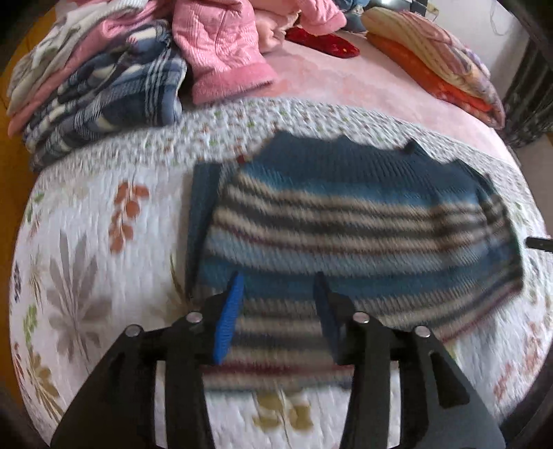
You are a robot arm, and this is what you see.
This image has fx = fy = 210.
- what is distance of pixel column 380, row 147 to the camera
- 27.5cm.
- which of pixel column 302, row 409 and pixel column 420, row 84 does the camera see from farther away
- Probably pixel column 420, row 84.
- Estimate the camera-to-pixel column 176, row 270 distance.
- About 19.4cm.
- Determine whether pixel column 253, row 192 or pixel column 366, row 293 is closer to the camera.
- Pixel column 366, row 293 is nearer the lens.
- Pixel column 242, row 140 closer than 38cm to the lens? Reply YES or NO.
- YES
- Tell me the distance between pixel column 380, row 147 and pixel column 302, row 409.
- It's about 33.8cm.
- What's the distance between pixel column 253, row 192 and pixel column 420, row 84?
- Straight line: 73.7cm.
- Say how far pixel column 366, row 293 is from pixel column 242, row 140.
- ~23.5cm
